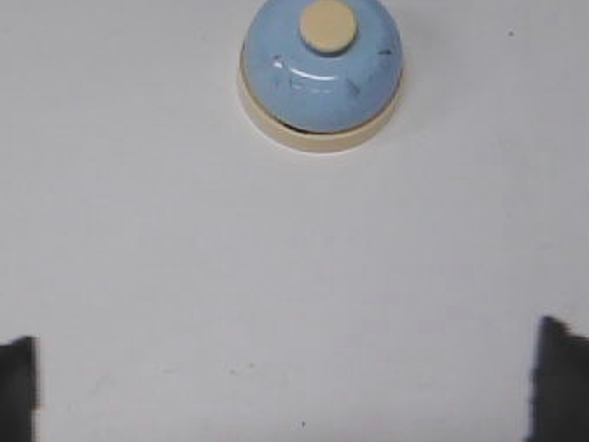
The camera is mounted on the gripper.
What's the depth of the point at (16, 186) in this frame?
31.7 cm
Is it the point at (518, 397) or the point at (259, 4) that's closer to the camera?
the point at (518, 397)
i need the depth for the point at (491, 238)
32.1 cm
